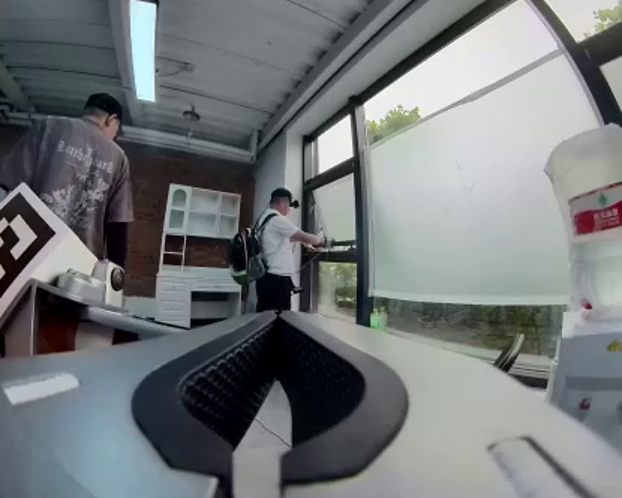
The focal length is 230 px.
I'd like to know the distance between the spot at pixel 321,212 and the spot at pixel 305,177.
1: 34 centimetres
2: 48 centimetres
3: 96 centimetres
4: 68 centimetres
2
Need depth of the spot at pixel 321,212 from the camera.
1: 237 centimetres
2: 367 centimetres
1
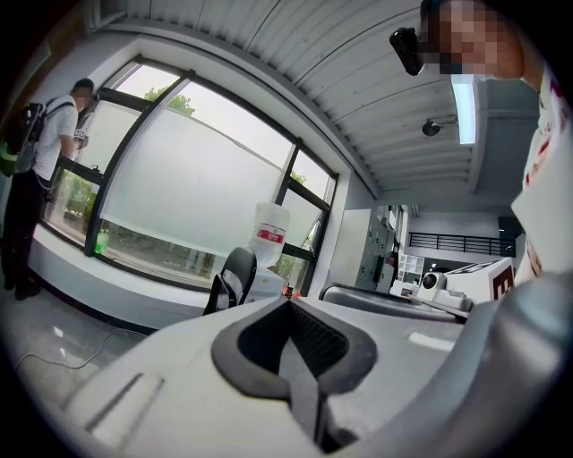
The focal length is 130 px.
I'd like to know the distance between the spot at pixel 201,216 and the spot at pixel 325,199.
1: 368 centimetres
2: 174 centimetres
2
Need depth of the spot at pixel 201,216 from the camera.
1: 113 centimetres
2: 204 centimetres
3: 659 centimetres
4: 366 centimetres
1
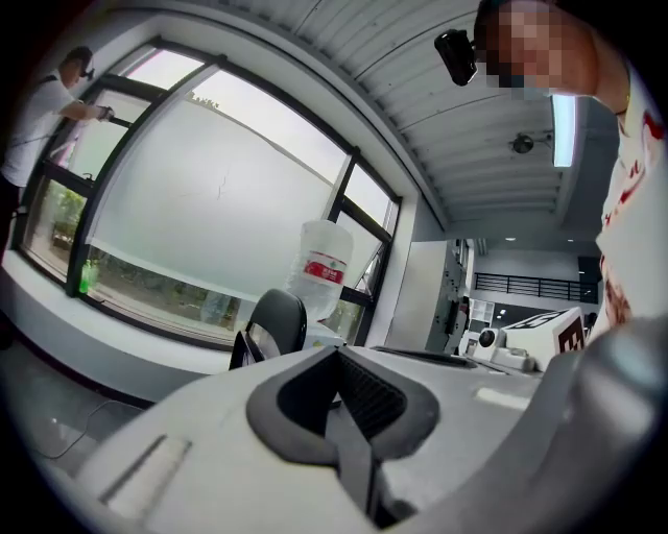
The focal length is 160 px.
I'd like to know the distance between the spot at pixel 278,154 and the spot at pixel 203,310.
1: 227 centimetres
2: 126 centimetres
2
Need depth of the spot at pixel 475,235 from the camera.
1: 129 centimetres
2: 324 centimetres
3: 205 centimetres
3
